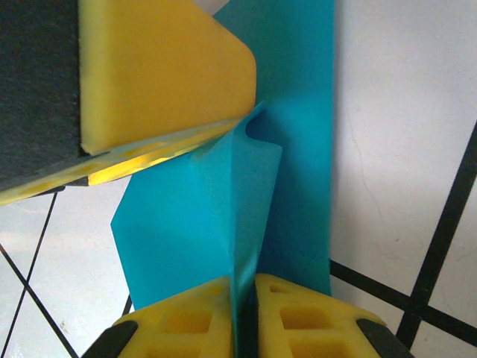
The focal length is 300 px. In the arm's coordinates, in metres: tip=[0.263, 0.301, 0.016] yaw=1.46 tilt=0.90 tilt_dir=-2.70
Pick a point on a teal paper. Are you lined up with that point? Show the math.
Teal paper: pixel (287, 33)
Spot straight below the gripper: (256, 289)
Offset right in the picture: about 0.022 m
Offset up in the picture: about 0.085 m
Picture right, in the arm's axes = (cos(yaw), sin(yaw)) = (cos(1.46), sin(1.46)) = (0.111, 0.994)
Picture up, in the arm's axes = (-sin(yaw), cos(yaw)) = (-0.994, 0.111)
Move = offset right * picture right + offset up * picture up = 0.022 * (0.111, 0.994) + 0.085 * (-0.994, 0.111) = (-0.082, 0.031) m
Goal = tip + move = (0.263, 0.301) + (-0.082, 0.031) = (0.181, 0.332) m
Length of the move = sqrt((-0.082)^2 + 0.031^2) = 0.088 m
Lined up (within 0.02 m)? 0.088 >= 0.02, so no
